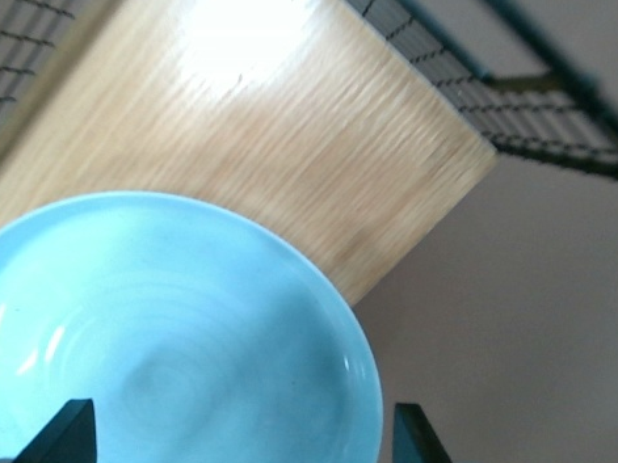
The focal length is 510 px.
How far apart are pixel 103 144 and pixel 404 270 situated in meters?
0.244

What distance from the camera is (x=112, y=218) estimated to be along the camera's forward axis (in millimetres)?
184

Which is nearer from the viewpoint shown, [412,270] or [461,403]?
[412,270]

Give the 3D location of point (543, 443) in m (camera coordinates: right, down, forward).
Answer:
(0.186, 0.169, 0.410)

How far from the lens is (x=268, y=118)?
0.630 feet

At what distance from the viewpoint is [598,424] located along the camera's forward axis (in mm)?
406

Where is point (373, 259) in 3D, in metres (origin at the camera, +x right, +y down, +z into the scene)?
(0.026, 0.011, 0.206)

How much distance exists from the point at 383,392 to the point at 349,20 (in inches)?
11.81

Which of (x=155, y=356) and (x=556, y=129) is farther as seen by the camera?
(x=155, y=356)

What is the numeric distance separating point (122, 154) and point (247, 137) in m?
0.050

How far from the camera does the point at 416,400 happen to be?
400 millimetres

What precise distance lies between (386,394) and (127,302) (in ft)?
0.859

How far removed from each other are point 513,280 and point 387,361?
11.1 cm

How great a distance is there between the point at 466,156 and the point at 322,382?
4.14 inches

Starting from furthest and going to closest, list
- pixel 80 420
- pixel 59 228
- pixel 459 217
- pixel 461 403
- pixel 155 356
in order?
pixel 461 403, pixel 459 217, pixel 155 356, pixel 59 228, pixel 80 420

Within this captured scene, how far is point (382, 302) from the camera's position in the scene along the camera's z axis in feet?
1.250

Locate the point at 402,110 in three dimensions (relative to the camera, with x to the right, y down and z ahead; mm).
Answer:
(34, -45, 191)

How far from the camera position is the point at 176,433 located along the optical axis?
0.698 ft

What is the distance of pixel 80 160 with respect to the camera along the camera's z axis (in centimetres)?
19.5

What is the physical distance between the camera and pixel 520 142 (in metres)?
0.175

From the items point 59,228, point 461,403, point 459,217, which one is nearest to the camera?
point 59,228

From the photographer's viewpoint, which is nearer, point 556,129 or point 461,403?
point 556,129

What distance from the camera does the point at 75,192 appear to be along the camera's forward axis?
198mm
